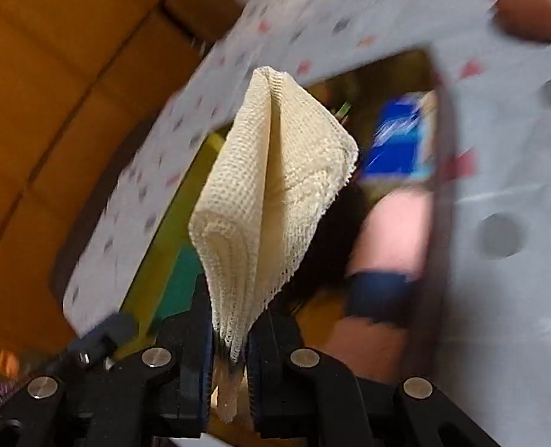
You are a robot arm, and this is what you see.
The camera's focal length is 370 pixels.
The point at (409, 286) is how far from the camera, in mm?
about 176 millimeters
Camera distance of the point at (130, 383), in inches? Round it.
about 3 inches
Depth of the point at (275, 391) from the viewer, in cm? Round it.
about 7 centimeters
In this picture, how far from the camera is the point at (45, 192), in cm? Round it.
about 87 centimeters
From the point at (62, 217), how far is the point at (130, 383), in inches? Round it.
about 39 inches
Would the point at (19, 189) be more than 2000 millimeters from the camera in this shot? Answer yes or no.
no
